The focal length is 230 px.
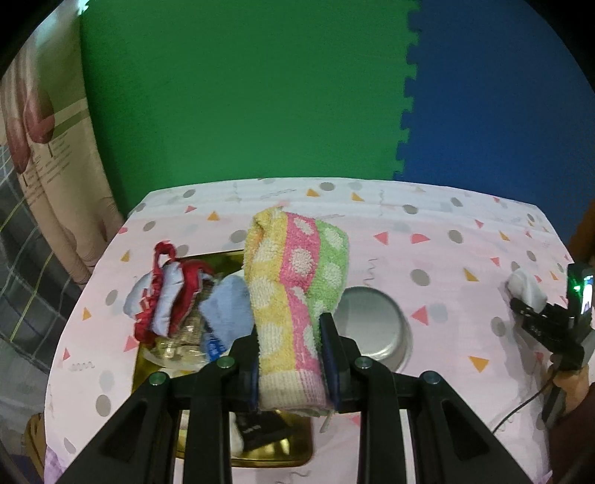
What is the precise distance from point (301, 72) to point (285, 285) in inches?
16.44

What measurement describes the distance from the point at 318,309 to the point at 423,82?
0.469m

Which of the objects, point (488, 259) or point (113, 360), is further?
point (488, 259)

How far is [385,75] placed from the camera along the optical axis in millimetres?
303

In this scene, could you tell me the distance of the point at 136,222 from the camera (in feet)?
1.403

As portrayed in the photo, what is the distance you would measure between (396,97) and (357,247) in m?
0.315

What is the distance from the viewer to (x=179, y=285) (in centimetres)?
20.5

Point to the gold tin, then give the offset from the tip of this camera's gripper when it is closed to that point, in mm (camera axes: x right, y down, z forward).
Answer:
[296, 445], offset (3, 145, 34)

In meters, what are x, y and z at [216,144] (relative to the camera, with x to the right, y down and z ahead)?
(-0.173, -0.252, 0.447)

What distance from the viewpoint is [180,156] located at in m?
0.470

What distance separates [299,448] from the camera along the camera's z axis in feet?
0.531

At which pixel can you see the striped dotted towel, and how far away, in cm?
(294,294), 11.1 cm

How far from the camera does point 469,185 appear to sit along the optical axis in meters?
0.425

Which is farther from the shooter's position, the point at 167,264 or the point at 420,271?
the point at 420,271

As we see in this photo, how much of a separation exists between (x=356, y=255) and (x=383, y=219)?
106 millimetres

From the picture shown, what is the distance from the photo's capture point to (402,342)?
197mm

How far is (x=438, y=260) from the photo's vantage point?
30.4 cm

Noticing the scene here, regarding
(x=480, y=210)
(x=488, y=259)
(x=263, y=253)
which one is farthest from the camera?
(x=480, y=210)

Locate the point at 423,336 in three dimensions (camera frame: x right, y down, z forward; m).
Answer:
(0.156, 0.095, 0.231)
